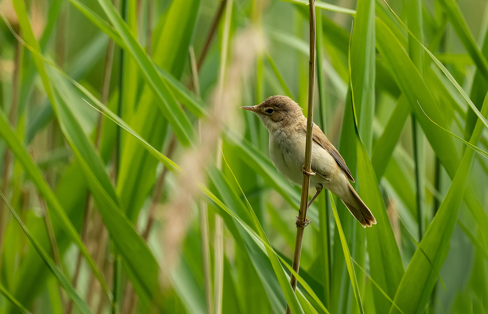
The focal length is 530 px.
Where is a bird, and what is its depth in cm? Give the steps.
Pixel: (293, 154)
Endpoints: (261, 103), (371, 226)
Span in pixels = √((371 - 261)² + (226 - 103)²) = 165 px
True span ≈ 13.2 cm
Distance = focal length × true span / span in pixels = 530 × 13.2 / 165 = 42.4 cm
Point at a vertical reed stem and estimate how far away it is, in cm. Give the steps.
Pixel: (325, 196)
Endpoints: (317, 8), (327, 306)
Span in pixels = √((327 - 317)² + (306 - 8)²) = 298 px
True span ≈ 19.7 cm
Distance = focal length × true span / span in pixels = 530 × 19.7 / 298 = 35.0 cm
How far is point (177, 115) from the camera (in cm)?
31.9
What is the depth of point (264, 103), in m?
0.42
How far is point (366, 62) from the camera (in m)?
0.35
